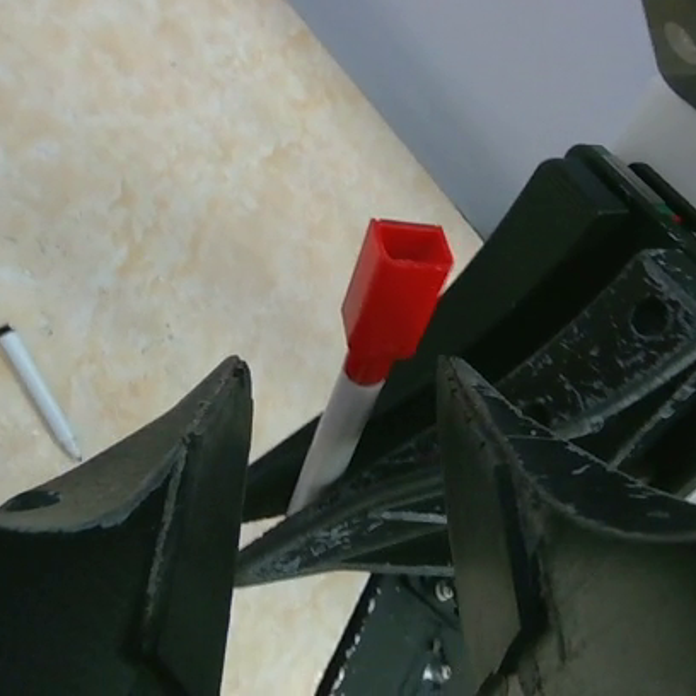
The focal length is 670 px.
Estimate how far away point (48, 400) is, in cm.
36.3
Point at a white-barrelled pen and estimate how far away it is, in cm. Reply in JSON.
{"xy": [11, 338], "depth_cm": 35.9}
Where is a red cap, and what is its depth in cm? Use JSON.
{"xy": [405, 261], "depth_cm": 10.9}
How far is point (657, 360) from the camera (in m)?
0.12
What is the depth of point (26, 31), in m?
0.44
